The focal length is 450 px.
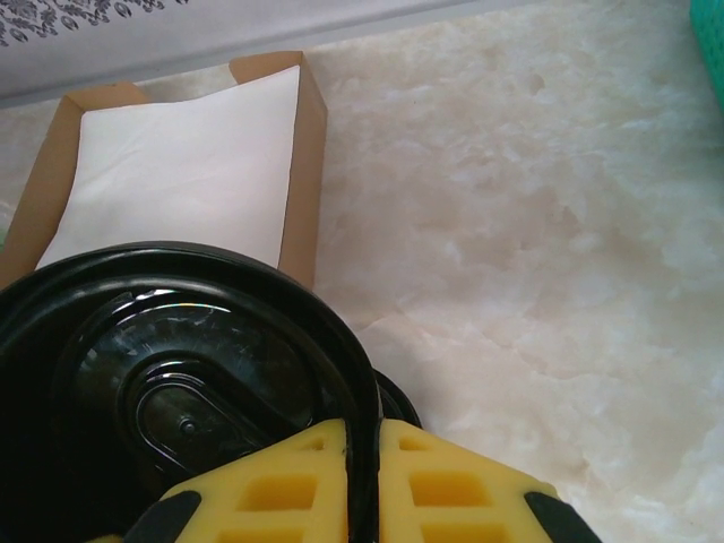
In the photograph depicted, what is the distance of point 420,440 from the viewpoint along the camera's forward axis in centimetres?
8.0

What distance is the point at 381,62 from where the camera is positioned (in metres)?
0.37

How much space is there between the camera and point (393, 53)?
367mm

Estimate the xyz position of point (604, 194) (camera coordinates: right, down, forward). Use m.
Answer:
(0.153, -0.052, 0.279)

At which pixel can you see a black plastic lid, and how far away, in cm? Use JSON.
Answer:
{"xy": [170, 362], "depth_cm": 8.8}

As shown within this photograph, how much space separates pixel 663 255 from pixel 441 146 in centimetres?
15.7

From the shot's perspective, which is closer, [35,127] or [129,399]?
[129,399]

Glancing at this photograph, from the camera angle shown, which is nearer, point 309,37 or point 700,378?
point 700,378

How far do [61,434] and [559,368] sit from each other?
234 millimetres

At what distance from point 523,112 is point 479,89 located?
39mm

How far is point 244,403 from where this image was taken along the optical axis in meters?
0.09

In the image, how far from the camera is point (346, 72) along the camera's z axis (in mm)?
371

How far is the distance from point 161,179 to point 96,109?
0.339 ft

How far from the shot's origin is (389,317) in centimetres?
28.2

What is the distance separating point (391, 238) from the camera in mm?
303

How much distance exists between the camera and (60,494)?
0.09m

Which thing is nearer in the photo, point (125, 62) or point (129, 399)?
point (129, 399)

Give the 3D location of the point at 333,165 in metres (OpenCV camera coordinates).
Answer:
(-0.022, -0.084, 0.337)
